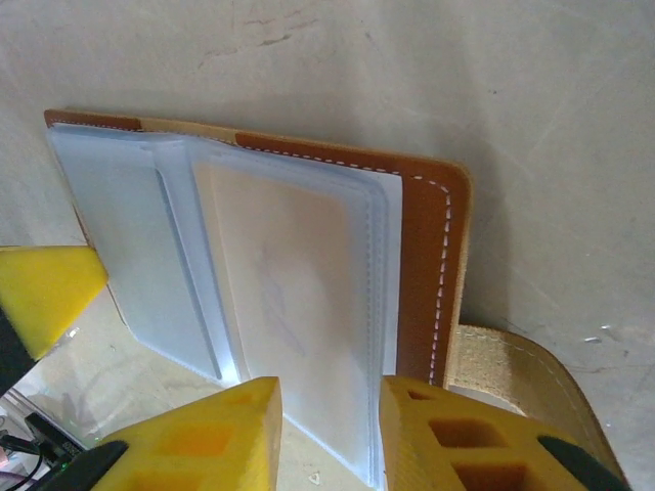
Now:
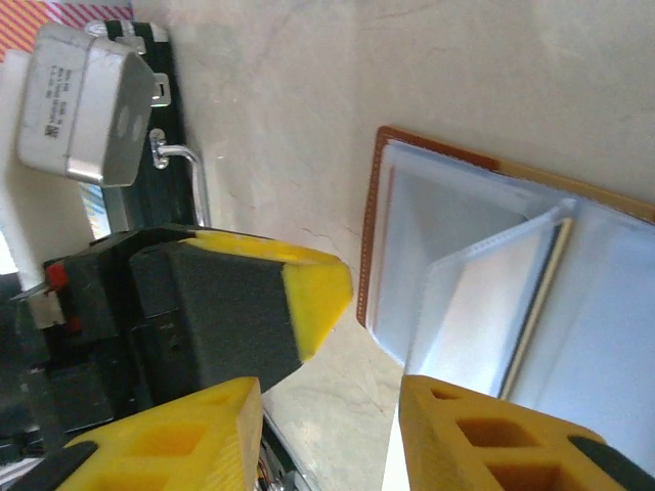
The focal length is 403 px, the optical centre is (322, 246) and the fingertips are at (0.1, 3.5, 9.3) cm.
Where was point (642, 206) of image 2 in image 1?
[229, 131]
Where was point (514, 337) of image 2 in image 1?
[206, 286]
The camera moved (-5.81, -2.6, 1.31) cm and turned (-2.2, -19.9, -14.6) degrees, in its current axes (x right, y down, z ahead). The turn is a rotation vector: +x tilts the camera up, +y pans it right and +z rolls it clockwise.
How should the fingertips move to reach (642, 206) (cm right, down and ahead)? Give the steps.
Match in image 1: (229, 131)
Lens distortion: small
Without the rotation = (229, 131) rotated by (2.2, 19.9, 14.6) degrees = (403, 113)
Shift in x = 403 − 642 = -239 px
Pixels from centre = 403 − 322 = 81 px
Depth = (focal length × move right − pixels from centre × move ahead) ÷ shift = (403 × (-5.81) − 81 × 1.31) ÷ (-239) = (-2341.43 − 106.11) ÷ (-239) = -2447.54 ÷ (-239) = 10.2 cm
Right of the camera = (x − centre x) × depth ÷ focal length = (642 − 322) × 10.2 ÷ 403 = 8.1 cm
Down from the camera = (y − centre y) × depth ÷ focal length = (206 − 246) × 10.2 ÷ 403 = -1.0 cm
From the fingertips = (right, down, depth) − fingertips = (8.1, -1.0, 10.2) − (0.1, 3.5, 9.3) = (8.0, -4.5, 0.9) cm
Between the fingers? no
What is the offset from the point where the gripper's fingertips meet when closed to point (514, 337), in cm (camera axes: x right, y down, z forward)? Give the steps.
Match in image 1: (206, 286)
Lens distortion: small
Without the rotation = (206, 286) rotated by (2.2, 19.9, 14.6) degrees = (344, 257)
Shift in x = 344 − 514 = -170 px
Pixels from centre = 344 − 322 = 22 px
Depth = (focal length × move right − pixels from centre × move ahead) ÷ shift = (403 × (-5.81) − 22 × 1.31) ÷ (-170) = (-2341.43 − 28.82) ÷ (-170) = -2370.25 ÷ (-170) = 13.9 cm
Right of the camera = (x − centre x) × depth ÷ focal length = (514 − 322) × 13.9 ÷ 403 = 6.6 cm
Down from the camera = (y − centre y) × depth ÷ focal length = (337 − 246) × 13.9 ÷ 403 = 3.1 cm
From the fingertips = (right, down, depth) − fingertips = (6.6, 3.1, 13.9) − (0.1, 3.5, 9.3) = (6.5, -0.4, 4.6) cm
Between the fingers? no
